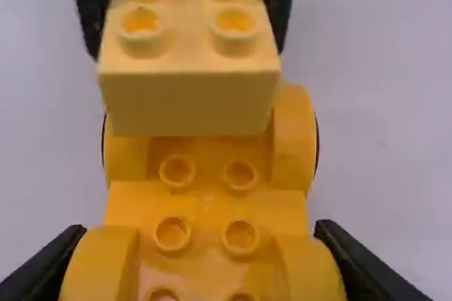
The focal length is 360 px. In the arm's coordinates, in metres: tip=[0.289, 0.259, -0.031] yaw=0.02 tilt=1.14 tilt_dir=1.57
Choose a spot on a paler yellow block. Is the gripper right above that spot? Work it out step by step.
Paler yellow block: at (188, 61)
Where the gripper would land: (204, 243)
Gap right in the image ≈ -0.005 m
Gap up in the image ≈ 0.013 m
Image right, in the arm's axes = (cos(yaw), sin(yaw)) = (cos(0.02), sin(0.02)) = (1.000, 0.020)
Image up, in the arm's axes = (-sin(yaw), cos(yaw)) = (-0.020, 1.000)
Move = gap right * image right + gap up * image up = -0.005 * (1.000, 0.020) + 0.013 * (-0.020, 1.000) = (-0.005, 0.013) m
Goal = tip + move = (0.289, 0.259) + (-0.005, 0.013) = (0.284, 0.272) m
Distance to move = sqrt((-0.005)^2 + 0.013^2) = 0.014 m
Lined up (within 0.02 m)? 0.014 < 0.02, so yes
